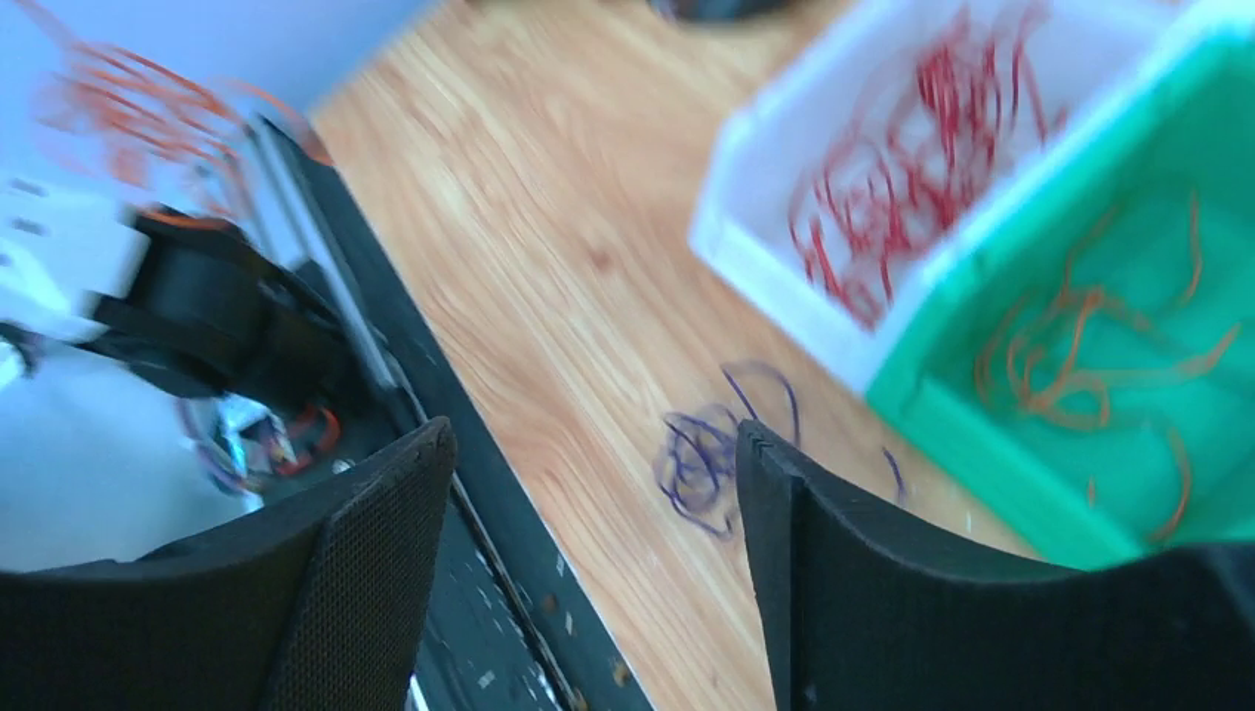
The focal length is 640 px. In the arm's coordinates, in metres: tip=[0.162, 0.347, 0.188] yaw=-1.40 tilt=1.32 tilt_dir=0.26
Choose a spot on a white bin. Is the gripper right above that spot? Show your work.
White bin: pixel (1095, 36)
Going straight down, the gripper lands at: (737, 541)
Error right in the image: about 0.175 m
Error up in the image: about 0.181 m
Image right, in the arm's axes = (cos(yaw), sin(yaw)) = (cos(-1.40), sin(-1.40)) = (0.170, -0.985)
Image up, in the arm's axes = (-sin(yaw), cos(yaw)) = (0.985, 0.170)
Move = error right * image right + error up * image up = 0.175 * (0.170, -0.985) + 0.181 * (0.985, 0.170) = (0.208, -0.142) m
Target = tip + move = (0.162, 0.347) + (0.208, -0.142) = (0.370, 0.205) m
Length of the move = sqrt(0.208^2 + (-0.142)^2) = 0.252 m
Lined up (within 0.02 m)? 0.252 >= 0.02, so no
